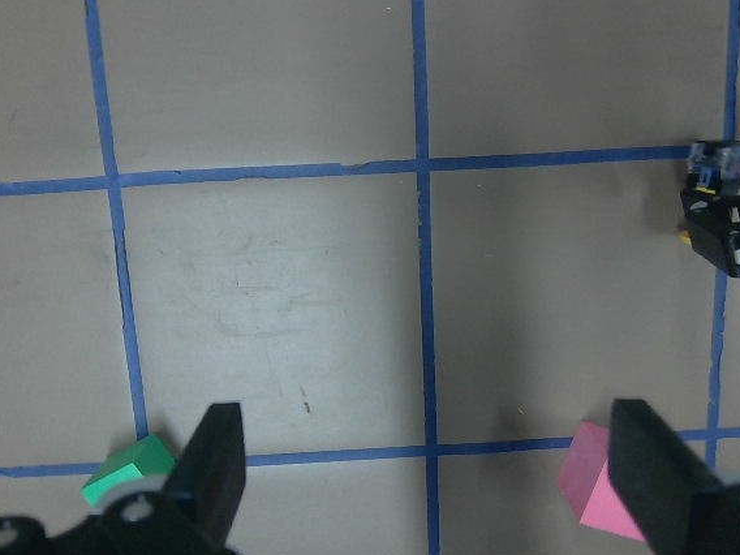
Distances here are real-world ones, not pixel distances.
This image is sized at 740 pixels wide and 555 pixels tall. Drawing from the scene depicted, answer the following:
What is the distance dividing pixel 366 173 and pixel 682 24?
263mm

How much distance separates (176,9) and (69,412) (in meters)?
0.33

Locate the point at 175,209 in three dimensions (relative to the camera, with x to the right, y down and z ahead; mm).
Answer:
(-152, -53, 476)

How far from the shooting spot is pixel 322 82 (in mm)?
458

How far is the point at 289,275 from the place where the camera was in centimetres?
48.7

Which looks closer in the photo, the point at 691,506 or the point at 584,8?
the point at 691,506

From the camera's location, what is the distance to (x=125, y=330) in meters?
0.49

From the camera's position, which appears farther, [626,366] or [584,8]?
[626,366]

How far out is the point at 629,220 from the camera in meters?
0.48

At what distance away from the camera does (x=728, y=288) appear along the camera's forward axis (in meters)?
0.49

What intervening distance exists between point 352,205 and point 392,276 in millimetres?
66

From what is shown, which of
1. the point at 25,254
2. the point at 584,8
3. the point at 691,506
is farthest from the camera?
the point at 25,254

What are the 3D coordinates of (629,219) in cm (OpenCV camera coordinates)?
(20.7, -4.6, 48.0)

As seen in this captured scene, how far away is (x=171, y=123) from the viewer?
463 millimetres

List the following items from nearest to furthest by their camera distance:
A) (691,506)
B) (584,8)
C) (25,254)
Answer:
1. (691,506)
2. (584,8)
3. (25,254)

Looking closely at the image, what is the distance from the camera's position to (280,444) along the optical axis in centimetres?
51.6

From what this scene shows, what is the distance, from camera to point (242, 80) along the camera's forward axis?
1.501 ft

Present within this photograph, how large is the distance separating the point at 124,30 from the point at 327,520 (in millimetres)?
426

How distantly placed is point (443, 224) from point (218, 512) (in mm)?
377

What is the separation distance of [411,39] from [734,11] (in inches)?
9.66

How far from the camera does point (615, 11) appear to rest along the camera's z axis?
449 mm

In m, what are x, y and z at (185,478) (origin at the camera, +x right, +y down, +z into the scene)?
(-0.033, 0.037, 0.112)

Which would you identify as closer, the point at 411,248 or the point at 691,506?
the point at 691,506
